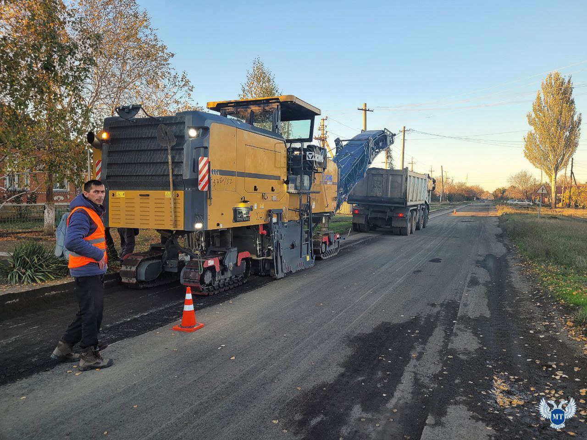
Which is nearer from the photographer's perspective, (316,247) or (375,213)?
(316,247)

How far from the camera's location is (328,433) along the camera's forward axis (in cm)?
322

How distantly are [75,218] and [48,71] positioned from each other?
563cm

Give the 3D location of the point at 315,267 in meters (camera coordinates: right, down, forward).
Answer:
(0.61, 1.32, 10.73)

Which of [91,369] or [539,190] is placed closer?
[91,369]

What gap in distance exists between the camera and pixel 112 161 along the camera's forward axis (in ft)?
24.1

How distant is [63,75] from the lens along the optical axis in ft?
27.9

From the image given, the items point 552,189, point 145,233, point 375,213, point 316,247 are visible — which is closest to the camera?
point 316,247

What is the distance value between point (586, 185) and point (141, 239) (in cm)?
5839

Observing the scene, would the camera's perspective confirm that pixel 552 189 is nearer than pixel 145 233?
No

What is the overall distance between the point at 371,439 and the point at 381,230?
18317 mm

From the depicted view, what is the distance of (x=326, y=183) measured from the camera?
38.9ft

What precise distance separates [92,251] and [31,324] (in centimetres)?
255

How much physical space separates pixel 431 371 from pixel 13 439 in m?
4.05

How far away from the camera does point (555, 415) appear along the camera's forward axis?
3.48m

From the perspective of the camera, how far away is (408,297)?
7.73 metres

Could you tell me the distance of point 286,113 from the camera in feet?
31.9

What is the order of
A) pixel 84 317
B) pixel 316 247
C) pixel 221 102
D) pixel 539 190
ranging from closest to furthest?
1. pixel 84 317
2. pixel 221 102
3. pixel 316 247
4. pixel 539 190

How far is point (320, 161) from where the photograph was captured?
9.73 meters

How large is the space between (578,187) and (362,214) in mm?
49341

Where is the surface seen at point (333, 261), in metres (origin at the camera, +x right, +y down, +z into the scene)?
(1.20, 1.26, 11.59)

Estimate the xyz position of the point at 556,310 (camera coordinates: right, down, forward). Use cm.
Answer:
(462, 160, 679)

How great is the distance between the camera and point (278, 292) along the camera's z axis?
26.0 ft
